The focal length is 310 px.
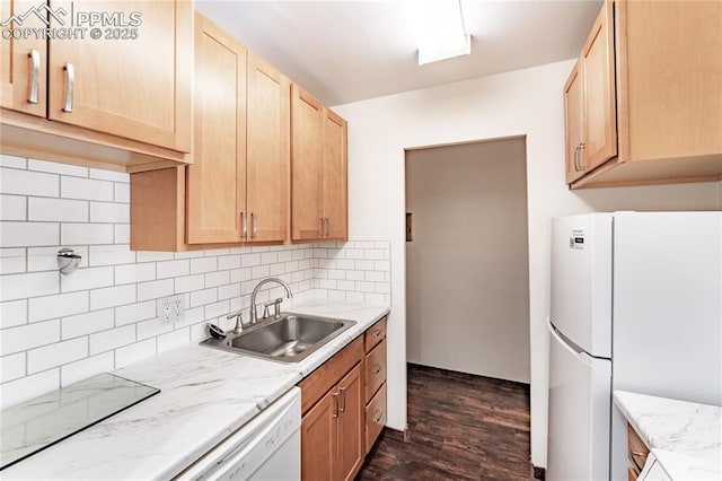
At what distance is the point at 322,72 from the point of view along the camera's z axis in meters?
1.99

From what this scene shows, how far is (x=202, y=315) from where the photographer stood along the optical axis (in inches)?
63.0

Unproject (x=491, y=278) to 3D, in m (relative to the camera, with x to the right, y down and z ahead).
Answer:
(1.29, 0.38, 3.11)

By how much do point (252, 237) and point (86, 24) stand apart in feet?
2.89

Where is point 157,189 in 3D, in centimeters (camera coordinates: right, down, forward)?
(-79, -20, 121)

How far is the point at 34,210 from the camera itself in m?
1.01

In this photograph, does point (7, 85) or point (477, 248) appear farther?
point (477, 248)

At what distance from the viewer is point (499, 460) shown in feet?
6.64

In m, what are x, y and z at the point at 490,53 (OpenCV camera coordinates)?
(0.73, -1.05, 1.77)

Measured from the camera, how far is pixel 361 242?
237 centimetres

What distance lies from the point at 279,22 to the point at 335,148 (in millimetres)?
845

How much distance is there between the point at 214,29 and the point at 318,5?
1.54 ft

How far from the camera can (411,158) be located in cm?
342

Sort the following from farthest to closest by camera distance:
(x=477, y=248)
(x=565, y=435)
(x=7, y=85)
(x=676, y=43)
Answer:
(x=477, y=248) → (x=565, y=435) → (x=676, y=43) → (x=7, y=85)

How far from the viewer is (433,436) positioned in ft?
7.41

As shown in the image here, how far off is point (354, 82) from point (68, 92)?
1.66 meters

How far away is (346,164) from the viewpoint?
2375 mm

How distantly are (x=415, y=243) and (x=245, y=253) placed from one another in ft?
6.63

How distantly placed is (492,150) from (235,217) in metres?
2.63

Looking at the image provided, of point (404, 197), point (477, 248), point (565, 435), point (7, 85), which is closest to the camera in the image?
point (7, 85)

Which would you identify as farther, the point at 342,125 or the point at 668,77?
the point at 342,125

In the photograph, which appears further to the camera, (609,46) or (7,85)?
(609,46)

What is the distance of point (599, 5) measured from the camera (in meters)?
1.38
